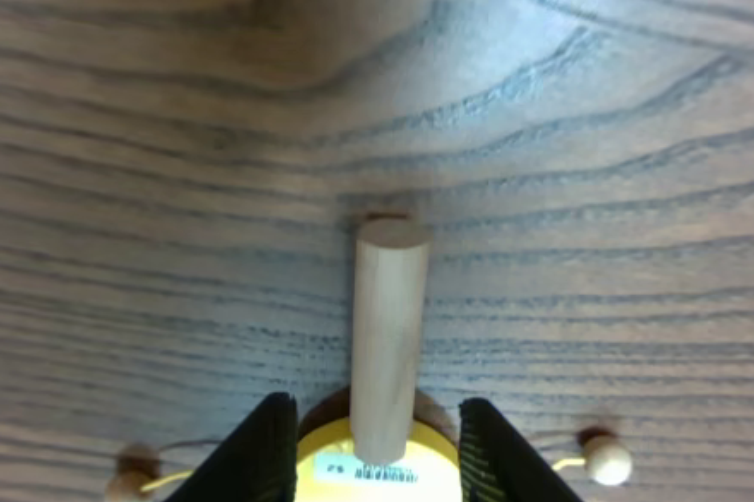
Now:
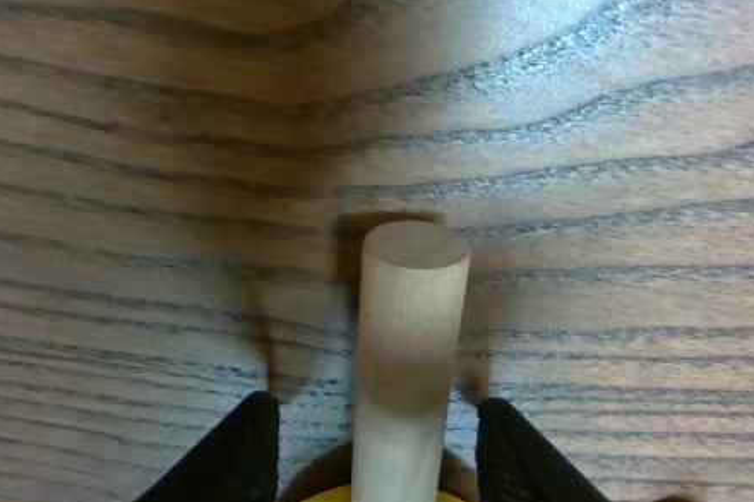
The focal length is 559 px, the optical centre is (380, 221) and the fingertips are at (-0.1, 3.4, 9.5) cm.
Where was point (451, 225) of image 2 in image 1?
[420, 222]
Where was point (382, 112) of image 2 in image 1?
[370, 143]
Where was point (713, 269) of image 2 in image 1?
[609, 252]
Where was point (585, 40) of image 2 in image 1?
[508, 93]
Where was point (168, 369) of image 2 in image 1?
[215, 330]
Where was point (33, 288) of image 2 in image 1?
[119, 270]
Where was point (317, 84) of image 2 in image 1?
[324, 124]
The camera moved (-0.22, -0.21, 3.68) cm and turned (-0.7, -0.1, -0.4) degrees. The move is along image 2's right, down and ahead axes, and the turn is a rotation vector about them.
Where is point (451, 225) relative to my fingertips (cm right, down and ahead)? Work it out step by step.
Same point in image 1: (420, 222)
Lens distortion: small
With the camera's turn undone = (420, 222) rotated by (0.7, 0.1, 0.4) degrees = (421, 215)
Parallax in x = 421 - 451 = -30 px
Pixels from centre = 421 - 380 = 41 px
Depth = (focal length * move right - pixels from centre * move ahead) / parallax = (559 * (-0.22) - 41 * 3.68) / (-30) = (-122.98 - 150.88) / (-30) = -273.86 / (-30) = 9.1 cm
Right of the camera = (x - centre x) * depth / focal length = (451 - 380) * 9.1 / 559 = 1.2 cm
Down from the camera = (y - centre y) * depth / focal length = (225 - 221) * 9.1 / 559 = 0.1 cm
Offset = (right, down, depth) - fingertips = (1.2, 0.1, 9.1) - (-0.1, 3.4, 9.5) = (1.3, -3.3, -0.4) cm
If I closed now, would that point be between the fingertips? no
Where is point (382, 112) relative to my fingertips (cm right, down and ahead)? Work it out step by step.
Same point in image 1: (370, 143)
Lens distortion: small
With the camera's turn undone = (370, 143) rotated by (0.7, 0.1, 0.4) degrees = (372, 136)
Parallax in y = 136 - 112 = 24 px
Pixels from centre = 136 - 221 = -85 px
Depth = (focal length * move down - pixels from centre * move ahead) / parallax = (559 * (-0.21) - (-85) * 3.68) / 24 = (-117.39 - (-312.8)) / 24 = 195.41 / 24 = 8.1 cm
Right of the camera = (x - centre x) * depth / focal length = (382 - 380) * 8.1 / 559 = 0.0 cm
Down from the camera = (y - centre y) * depth / focal length = (112 - 221) * 8.1 / 559 = -1.6 cm
Offset = (right, down, depth) - fingertips = (0.0, -1.6, 8.1) - (-0.1, 3.4, 9.5) = (0.1, -5.0, -1.4) cm
If I closed now, would that point be between the fingertips? no
